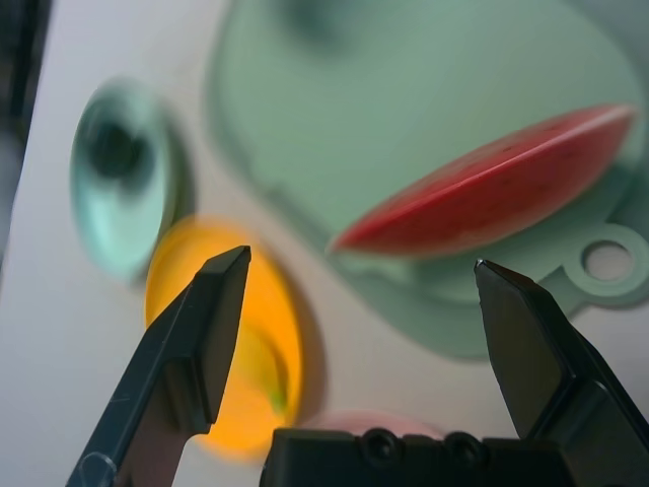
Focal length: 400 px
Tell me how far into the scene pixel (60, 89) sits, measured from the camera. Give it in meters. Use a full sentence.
Along the camera's viewing axis, pixel (60, 89) is 0.530 m out.
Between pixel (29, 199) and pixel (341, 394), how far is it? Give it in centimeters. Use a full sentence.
distance from pixel (341, 394) to pixel (29, 199) is roughly 53.8 cm
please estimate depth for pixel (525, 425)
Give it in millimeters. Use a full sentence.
The depth of pixel (525, 425) is 89 mm.
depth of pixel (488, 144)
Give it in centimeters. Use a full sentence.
From the viewpoint of this photo, pixel (488, 144) is 21.2 cm away.
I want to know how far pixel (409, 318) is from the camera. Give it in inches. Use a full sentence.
In camera coordinates, pixel (409, 318) has a depth of 10.2 in.
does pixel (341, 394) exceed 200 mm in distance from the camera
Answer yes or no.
Yes
